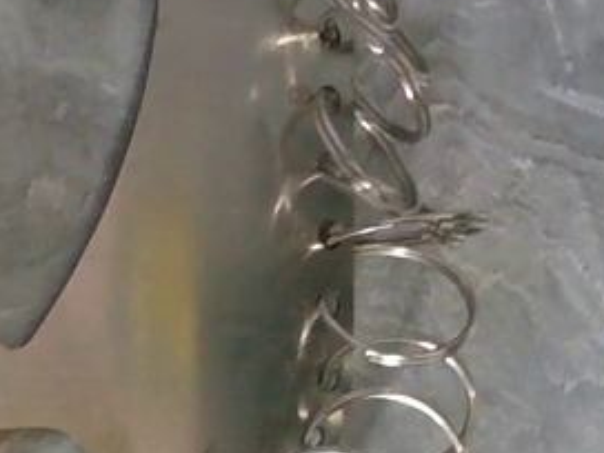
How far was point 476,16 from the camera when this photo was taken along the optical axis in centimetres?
16.0

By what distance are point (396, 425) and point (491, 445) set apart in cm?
2.2

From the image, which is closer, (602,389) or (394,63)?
(394,63)

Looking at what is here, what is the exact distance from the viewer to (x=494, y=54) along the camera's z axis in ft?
0.532

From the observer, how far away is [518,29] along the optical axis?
0.549 ft

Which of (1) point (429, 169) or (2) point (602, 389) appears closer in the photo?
(1) point (429, 169)

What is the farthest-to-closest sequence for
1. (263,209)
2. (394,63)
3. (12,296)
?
1. (394,63)
2. (263,209)
3. (12,296)

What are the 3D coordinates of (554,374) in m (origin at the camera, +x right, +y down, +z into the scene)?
(0.045, 0.027, 0.162)

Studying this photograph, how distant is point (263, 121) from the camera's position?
0.417ft

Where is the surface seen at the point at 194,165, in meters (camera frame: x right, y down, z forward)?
(-0.015, -0.008, 0.119)

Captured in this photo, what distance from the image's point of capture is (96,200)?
0.109 meters

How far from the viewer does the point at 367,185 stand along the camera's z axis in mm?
138

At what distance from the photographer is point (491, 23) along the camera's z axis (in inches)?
6.41

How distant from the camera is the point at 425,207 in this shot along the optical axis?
14.6 cm

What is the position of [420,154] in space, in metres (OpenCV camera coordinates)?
(0.019, -0.012, 0.147)

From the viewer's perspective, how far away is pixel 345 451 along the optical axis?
129 mm

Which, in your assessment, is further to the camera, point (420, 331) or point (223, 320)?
point (420, 331)

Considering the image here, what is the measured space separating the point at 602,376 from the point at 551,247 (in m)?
0.027

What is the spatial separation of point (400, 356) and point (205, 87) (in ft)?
0.170

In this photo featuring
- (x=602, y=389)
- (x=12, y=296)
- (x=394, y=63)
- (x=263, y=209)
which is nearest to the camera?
(x=12, y=296)

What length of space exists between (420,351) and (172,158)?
0.053 m

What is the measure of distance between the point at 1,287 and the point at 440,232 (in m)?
0.073

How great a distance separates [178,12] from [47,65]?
0.072 ft
